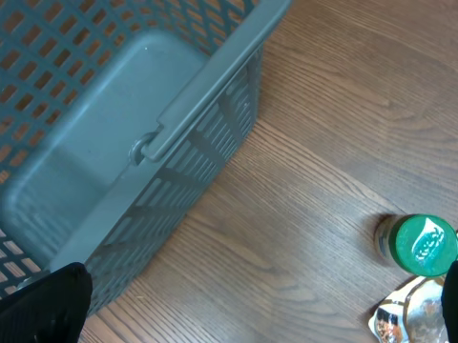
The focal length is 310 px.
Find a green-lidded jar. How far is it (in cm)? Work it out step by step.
Position in the image: (415, 237)
Edges: (417, 214), (417, 274)
Span in the image = 274 - 214 = 60 px
True span: about 6.2 cm
Depth = focal length * true span / span in the image = 310 * 6.2 / 60 = 32.0 cm
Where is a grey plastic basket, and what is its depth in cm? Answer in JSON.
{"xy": [104, 87], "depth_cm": 44.5}
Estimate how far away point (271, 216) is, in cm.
42.8
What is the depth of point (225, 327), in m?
0.41
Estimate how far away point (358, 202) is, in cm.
42.0
